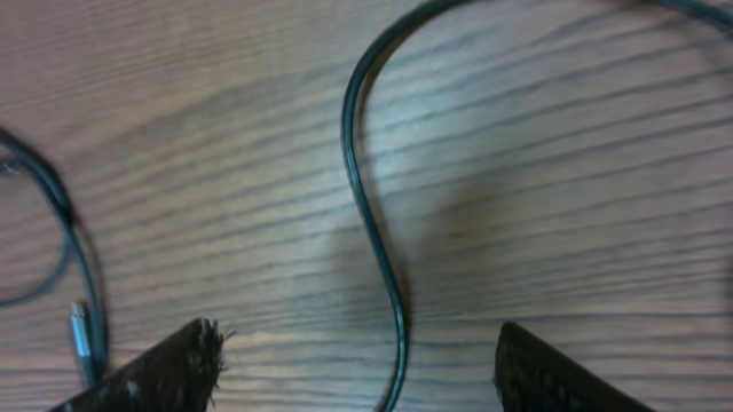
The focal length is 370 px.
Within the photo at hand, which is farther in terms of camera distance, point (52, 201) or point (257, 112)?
point (52, 201)

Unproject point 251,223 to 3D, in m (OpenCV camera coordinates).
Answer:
(-0.053, 0.009, 0.178)

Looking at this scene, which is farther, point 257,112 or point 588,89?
point 257,112

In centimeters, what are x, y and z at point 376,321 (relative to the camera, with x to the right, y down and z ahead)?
(0.6, 5.4, 17.1)

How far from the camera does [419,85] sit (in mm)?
159

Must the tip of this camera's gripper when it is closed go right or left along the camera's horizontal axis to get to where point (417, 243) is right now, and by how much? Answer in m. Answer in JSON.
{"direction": "right", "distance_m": 0.024}

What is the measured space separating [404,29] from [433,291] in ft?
0.376

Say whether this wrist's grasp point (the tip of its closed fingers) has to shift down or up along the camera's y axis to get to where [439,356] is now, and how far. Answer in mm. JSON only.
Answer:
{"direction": "down", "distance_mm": 34}

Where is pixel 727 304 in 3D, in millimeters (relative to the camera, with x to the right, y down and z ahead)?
(144, 40, 146)

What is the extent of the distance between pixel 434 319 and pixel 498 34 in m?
0.125

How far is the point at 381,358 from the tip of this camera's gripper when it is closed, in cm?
8.6

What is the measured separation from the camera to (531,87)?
151 millimetres

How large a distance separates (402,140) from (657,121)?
100 millimetres

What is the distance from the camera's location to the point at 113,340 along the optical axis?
197 mm

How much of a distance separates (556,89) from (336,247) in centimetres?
11.5

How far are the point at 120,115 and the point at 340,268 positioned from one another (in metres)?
0.135

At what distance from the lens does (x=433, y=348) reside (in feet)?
0.549

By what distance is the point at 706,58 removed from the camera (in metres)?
0.140

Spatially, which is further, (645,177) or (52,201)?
(52,201)

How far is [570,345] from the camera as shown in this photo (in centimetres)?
15.7

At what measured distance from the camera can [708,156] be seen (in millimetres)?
143

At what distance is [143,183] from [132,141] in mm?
22

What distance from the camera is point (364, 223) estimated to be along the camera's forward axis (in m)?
0.166

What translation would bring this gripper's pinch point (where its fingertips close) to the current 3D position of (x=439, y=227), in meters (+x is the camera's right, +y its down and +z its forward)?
(0.033, -0.025, 0.068)

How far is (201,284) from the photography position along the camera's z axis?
0.185 metres
